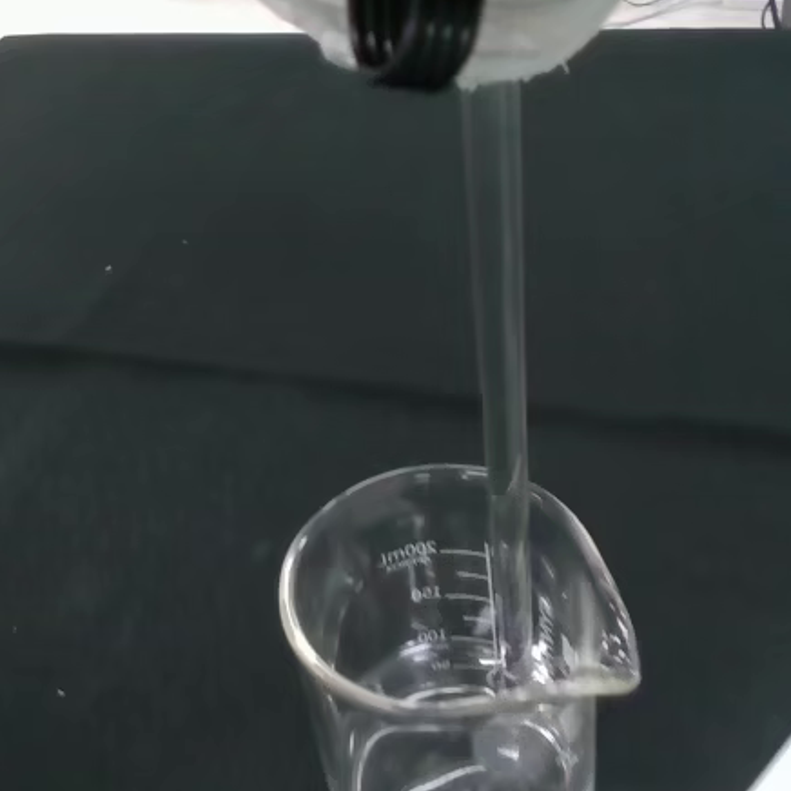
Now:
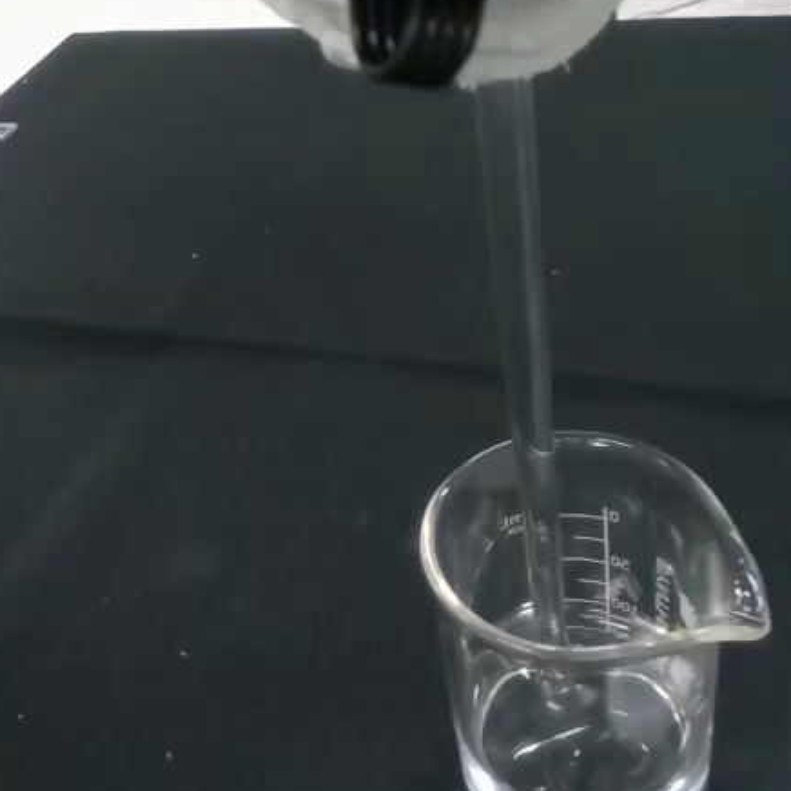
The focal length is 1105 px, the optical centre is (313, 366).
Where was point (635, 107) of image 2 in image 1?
[567, 121]
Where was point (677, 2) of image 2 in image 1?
[640, 14]
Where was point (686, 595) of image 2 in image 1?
[567, 638]
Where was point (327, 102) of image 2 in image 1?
[258, 110]
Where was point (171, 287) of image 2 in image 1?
[84, 300]
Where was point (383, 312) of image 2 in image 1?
[299, 329]
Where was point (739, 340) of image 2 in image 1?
[656, 361]
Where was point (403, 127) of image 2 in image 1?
[333, 138]
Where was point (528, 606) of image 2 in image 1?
[411, 645]
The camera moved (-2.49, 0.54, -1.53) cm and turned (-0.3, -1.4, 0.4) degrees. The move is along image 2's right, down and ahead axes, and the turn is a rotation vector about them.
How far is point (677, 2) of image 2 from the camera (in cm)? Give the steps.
In image 1: (640, 14)
Lens distortion: small
Without the rotation = (640, 14) rotated by (0.3, 1.4, -0.4) degrees = (668, 3)
Disparity in x = 668 - 677 = -9 px, too small to triangulate
Depth by eye: about 242.8 cm
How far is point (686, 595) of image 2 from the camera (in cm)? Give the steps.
In image 1: (567, 638)
Lens distortion: small
Without the rotation = (567, 638) rotated by (0.3, 1.4, -0.4) degrees = (597, 632)
Disparity in x = 597 - 686 = -89 px
Pixels from centre = 597 - 313 = 284 px
Depth = (focal length * move right - pixels from centre * move ahead) / disparity = (1105 * (-2.49) - 284 * (-1.53)) / (-89) = (-2751.45 - (-434.52)) / (-89) = -2316.93 / (-89) = 26.0 cm
